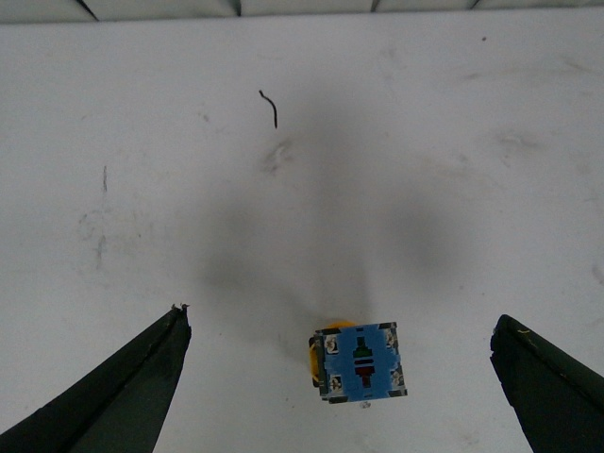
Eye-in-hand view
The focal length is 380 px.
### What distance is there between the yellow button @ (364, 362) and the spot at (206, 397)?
4.6 inches

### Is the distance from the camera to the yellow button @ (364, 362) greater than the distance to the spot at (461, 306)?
no

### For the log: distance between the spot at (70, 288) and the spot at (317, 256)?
6.5 inches

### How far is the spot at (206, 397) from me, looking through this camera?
8.9 inches

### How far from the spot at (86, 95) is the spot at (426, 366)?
12.4 inches

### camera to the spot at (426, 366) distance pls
9.1 inches

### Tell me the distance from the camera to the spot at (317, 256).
10.0 inches

